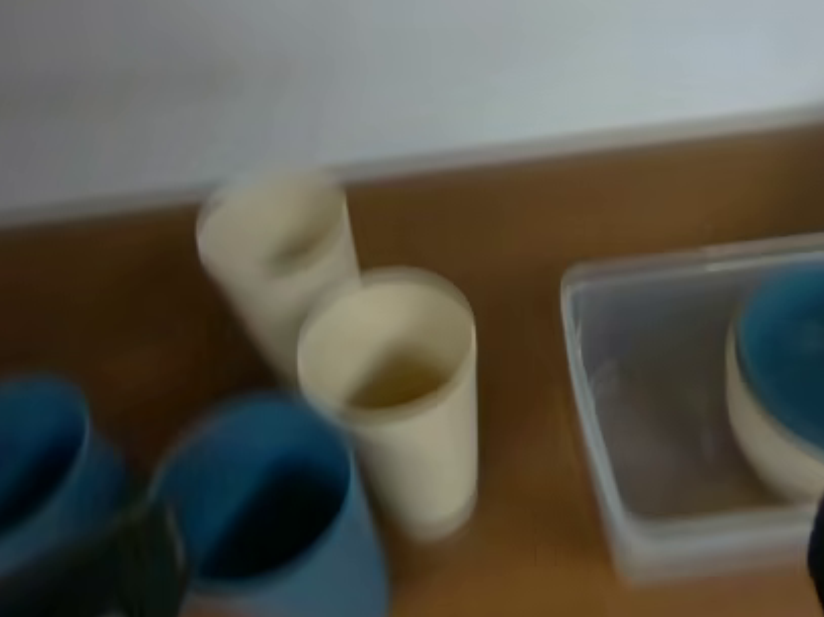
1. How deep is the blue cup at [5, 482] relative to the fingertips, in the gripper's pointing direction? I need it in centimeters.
18.0 centimeters
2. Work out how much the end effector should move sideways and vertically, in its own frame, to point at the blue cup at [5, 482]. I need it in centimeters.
left 25.1 centimeters, then down 15.5 centimeters
